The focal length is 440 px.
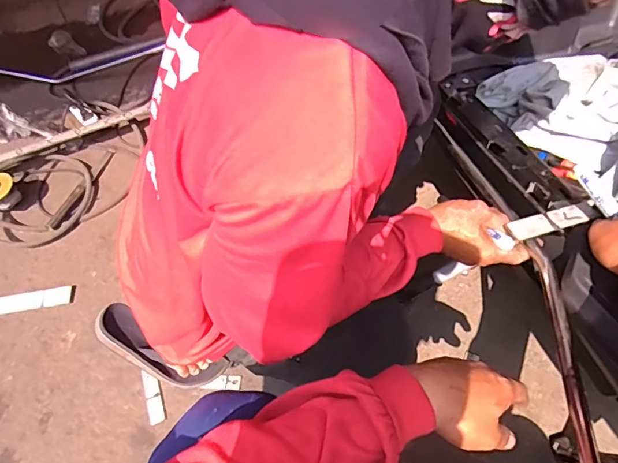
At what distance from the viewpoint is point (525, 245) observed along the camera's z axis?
509 millimetres

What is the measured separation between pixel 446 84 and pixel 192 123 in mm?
518

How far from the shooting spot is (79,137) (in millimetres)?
1056

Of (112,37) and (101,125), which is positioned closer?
(101,125)

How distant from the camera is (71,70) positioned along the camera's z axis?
1.231 meters

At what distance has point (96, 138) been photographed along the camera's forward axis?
108.4 cm

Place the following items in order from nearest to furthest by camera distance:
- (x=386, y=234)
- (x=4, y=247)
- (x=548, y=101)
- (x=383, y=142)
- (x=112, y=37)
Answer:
(x=383, y=142)
(x=386, y=234)
(x=548, y=101)
(x=4, y=247)
(x=112, y=37)

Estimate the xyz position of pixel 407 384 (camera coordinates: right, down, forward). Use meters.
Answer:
(0.076, 0.118, 0.338)

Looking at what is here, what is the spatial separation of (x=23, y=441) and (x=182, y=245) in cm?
60.0

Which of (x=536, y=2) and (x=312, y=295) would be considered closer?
(x=536, y=2)

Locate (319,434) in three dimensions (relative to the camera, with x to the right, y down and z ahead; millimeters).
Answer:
(8, 145, 315)

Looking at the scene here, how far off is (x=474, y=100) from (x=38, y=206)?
0.943 m

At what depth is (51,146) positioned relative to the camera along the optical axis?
105.5cm

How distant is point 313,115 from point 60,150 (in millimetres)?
1030

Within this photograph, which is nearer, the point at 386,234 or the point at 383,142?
the point at 383,142

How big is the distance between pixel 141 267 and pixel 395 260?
0.995ft

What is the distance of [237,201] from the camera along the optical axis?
28.7 cm

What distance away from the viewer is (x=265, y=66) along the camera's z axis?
0.830 feet

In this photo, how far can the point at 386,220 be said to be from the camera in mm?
488

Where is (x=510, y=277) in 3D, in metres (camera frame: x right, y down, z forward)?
(0.400, 0.092, 0.875)

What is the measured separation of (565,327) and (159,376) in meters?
0.635

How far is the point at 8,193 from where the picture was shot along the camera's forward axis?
37.87 inches

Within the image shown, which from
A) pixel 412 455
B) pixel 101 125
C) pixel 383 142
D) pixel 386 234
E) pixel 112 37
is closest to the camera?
pixel 383 142
